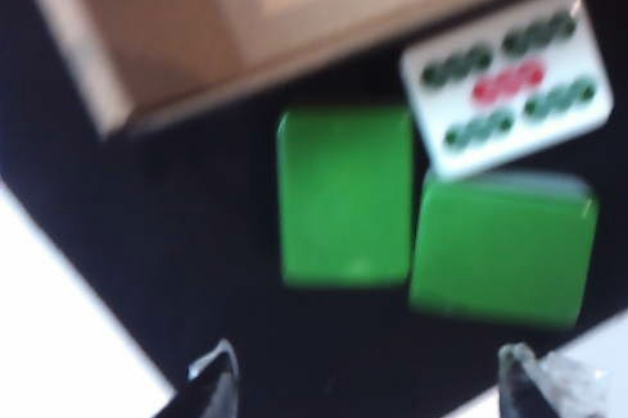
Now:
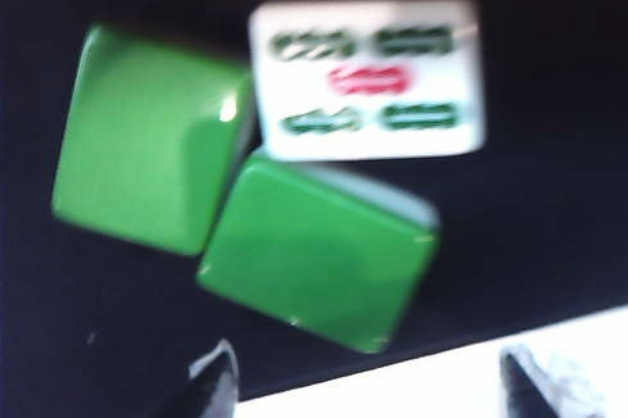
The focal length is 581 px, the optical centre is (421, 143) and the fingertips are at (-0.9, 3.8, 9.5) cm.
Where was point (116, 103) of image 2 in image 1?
[312, 172]
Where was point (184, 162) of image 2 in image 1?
[375, 204]
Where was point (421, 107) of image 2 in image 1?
[555, 92]
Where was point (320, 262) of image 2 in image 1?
[506, 258]
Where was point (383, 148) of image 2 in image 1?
[532, 140]
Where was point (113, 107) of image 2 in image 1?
[311, 176]
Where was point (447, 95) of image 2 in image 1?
[574, 74]
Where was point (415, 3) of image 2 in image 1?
[530, 2]
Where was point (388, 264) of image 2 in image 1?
[562, 245]
